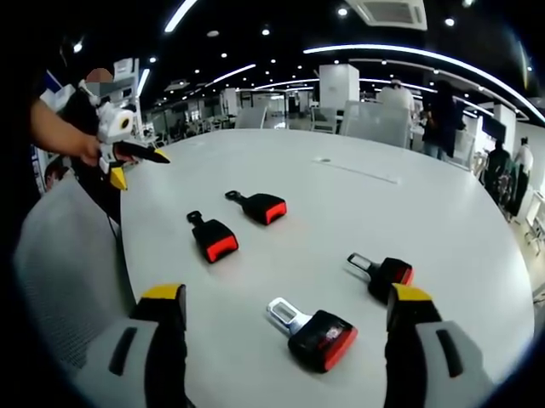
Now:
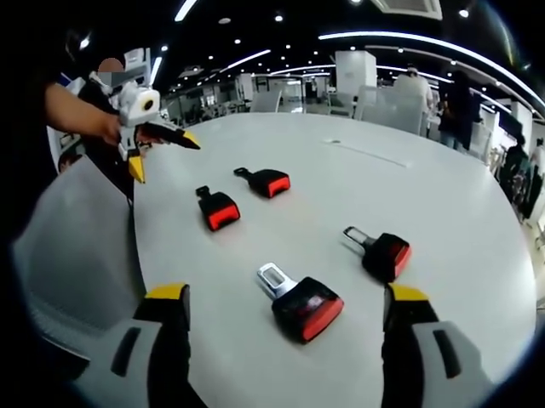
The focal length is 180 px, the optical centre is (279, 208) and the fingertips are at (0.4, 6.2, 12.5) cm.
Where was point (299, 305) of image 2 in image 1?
[317, 339]
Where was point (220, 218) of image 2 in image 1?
[218, 249]
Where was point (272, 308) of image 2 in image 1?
[289, 344]
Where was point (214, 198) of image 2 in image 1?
[208, 226]
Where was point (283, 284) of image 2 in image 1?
[295, 318]
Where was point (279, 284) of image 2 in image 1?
[291, 319]
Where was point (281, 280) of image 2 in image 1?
[293, 315]
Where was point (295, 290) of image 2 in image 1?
[310, 324]
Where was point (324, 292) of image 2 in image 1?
[340, 324]
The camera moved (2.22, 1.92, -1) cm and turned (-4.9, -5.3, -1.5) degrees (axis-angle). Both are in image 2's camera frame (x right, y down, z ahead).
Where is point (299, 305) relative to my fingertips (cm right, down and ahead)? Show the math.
In image 1: (317, 339)
Lens distortion: too large to triangulate
Depth by eye ~ 12.6 cm
Right of the camera ~ 1.6 cm
Down from the camera ~ 7.6 cm
Offset = (right, down, depth) - fingertips = (1.6, 7.6, 12.6) - (0.4, 6.2, 12.5) = (1.2, 1.4, 0.1) cm
Between the fingers? maybe
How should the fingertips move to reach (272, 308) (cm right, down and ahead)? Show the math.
In image 1: (289, 344)
Lens distortion: noticeable, but triangulation still works here
Without the rotation = (289, 344) rotated by (4.9, 5.3, 1.5) degrees = (302, 323)
Parallax in x = 302 - 272 = 30 px
Pixels from centre = 302 - 279 = 23 px
Depth = (focal length * move right - pixels from centre * move ahead) / parallax = (180 * 2.22 - 23 * (-1)) / 30 = (399.6 - (-23)) / 30 = 422.6 / 30 = 14.1 cm
Right of the camera ~ -0.6 cm
Down from the camera ~ 8.8 cm
Offset = (right, down, depth) - fingertips = (-0.6, 8.8, 14.1) - (0.4, 6.2, 12.5) = (-1.0, 2.6, 1.6) cm
Between the fingers? no
